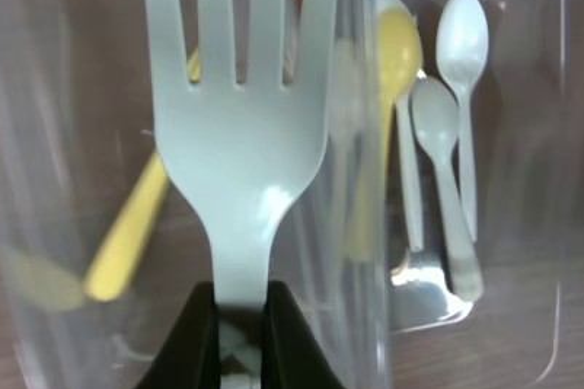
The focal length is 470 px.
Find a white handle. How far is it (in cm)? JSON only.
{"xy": [405, 126], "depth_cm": 31.5}
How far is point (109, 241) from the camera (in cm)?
28.7
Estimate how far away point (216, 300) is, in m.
0.088
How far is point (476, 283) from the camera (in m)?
0.340
